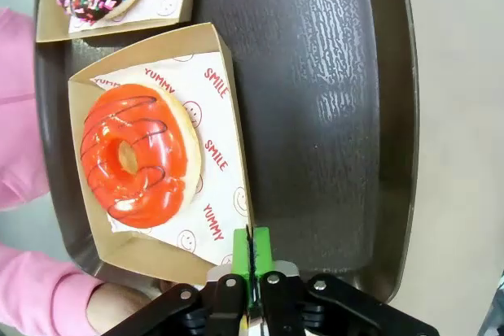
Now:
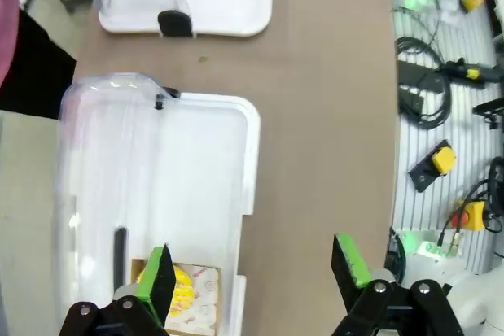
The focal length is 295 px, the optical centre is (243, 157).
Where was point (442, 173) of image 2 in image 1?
out of view
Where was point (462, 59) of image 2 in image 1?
out of view
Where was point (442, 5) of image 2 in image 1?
out of view
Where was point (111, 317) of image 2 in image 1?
on the gripper
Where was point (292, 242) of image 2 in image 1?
[427, 245]
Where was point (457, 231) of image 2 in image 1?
out of view
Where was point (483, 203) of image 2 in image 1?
out of view
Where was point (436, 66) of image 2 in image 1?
out of view
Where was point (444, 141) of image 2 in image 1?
out of view
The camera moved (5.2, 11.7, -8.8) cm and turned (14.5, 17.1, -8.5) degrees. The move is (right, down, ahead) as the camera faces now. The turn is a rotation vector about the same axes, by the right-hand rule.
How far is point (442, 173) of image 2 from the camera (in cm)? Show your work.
Same point in image 1: out of view, so can't triangulate
Depth by eye ≈ 60.5 cm
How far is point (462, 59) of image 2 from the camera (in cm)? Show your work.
Same point in image 1: out of view, so can't triangulate
Depth by eye ≈ 61.2 cm
